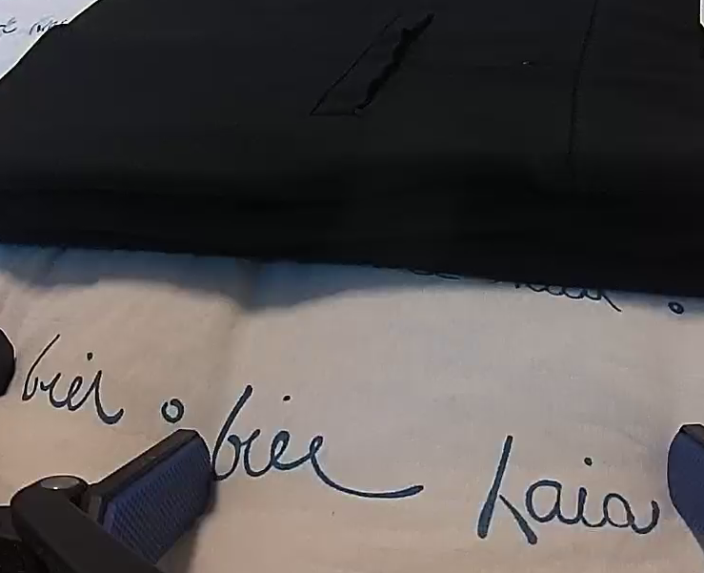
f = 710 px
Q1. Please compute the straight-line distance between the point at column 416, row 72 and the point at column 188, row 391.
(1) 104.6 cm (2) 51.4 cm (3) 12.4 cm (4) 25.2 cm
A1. 3

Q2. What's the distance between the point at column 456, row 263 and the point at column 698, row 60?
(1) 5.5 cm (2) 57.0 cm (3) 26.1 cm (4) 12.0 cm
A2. 4

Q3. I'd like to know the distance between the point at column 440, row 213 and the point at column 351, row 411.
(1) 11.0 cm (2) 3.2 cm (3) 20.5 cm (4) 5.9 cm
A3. 4

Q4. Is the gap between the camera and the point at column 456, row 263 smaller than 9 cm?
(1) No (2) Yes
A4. 1

